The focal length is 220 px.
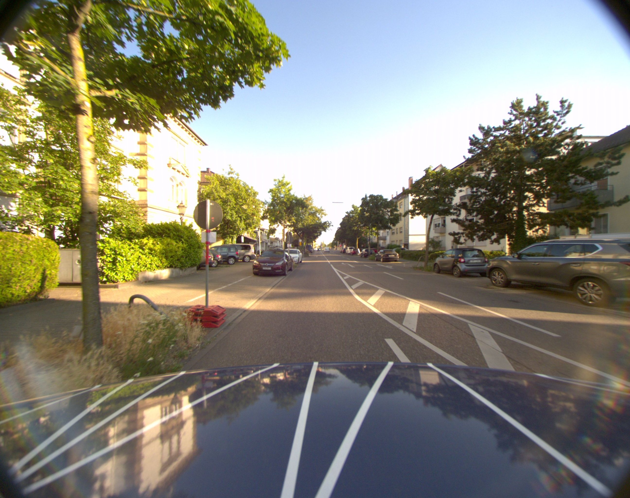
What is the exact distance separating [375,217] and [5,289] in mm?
25790

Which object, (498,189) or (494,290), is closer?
(494,290)

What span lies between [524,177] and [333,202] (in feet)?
69.2

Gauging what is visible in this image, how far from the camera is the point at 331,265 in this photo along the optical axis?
19.3m

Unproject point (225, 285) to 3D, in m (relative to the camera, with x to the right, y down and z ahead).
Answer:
(-3.89, 1.45, 9.44)

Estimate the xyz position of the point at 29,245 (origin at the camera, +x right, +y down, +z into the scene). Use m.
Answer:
(-6.63, -0.13, 5.11)

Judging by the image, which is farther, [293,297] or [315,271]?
[315,271]

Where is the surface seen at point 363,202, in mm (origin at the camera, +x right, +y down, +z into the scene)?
(5935, -6137, 27553)

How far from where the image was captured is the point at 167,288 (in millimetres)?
8514

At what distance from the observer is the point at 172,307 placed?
6.08 metres

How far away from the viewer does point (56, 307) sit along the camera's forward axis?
582 cm

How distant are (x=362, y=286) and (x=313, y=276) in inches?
164

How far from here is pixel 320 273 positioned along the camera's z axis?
13767 millimetres

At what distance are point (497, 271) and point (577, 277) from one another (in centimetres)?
296

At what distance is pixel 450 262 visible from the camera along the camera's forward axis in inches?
478

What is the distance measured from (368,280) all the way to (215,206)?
19603 mm

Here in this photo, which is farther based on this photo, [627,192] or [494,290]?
[627,192]

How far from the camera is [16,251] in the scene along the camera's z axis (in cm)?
482

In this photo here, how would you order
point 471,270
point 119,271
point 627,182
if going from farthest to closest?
point 627,182 > point 471,270 > point 119,271

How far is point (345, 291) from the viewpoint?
26.9 feet

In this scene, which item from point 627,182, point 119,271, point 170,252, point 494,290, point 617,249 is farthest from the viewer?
point 627,182

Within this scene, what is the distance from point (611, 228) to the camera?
1408 centimetres

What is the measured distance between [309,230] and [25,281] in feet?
121
